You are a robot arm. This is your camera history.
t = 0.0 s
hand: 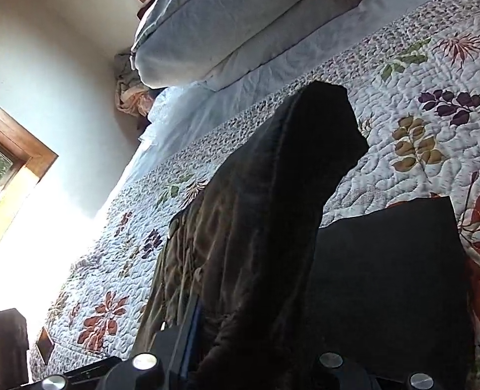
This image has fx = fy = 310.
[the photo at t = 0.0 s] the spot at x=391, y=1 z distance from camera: 23.3 inches.
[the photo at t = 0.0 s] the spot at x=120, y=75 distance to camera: 84.1 inches.
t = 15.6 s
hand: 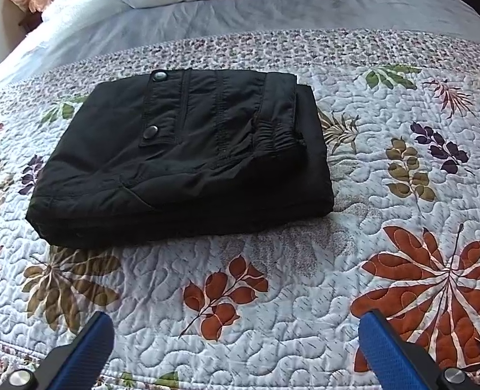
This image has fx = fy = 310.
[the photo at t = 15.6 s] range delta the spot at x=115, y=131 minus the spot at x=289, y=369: 4.2 inches.
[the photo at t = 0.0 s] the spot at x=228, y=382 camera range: 2.9 inches.
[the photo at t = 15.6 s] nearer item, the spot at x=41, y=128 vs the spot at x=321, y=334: The spot at x=321, y=334.
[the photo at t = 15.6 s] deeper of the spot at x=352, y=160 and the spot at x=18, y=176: The spot at x=18, y=176.
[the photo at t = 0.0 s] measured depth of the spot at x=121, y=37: 80.2 inches.
